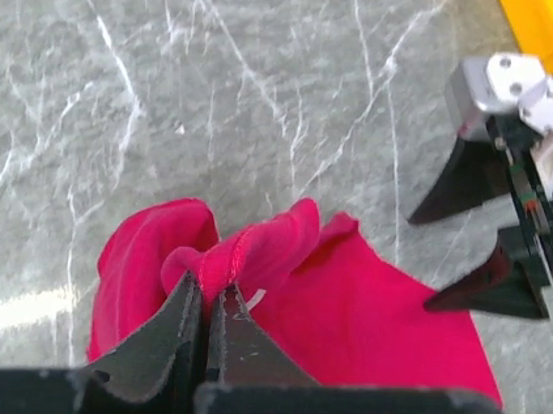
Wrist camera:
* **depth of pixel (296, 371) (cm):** 8
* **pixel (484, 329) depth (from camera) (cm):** 50
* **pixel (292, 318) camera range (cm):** 43
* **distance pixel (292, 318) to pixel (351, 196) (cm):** 13
